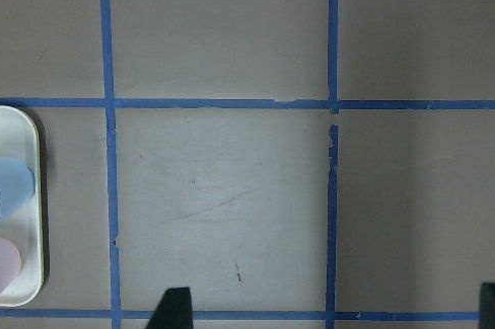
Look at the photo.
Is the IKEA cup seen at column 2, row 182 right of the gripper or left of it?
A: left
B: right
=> A
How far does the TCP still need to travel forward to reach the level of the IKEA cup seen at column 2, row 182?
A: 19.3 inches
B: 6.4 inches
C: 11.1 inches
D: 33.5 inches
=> C
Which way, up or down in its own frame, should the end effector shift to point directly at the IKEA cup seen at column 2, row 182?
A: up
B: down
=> B
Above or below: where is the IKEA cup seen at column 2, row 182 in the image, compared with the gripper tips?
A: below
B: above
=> B
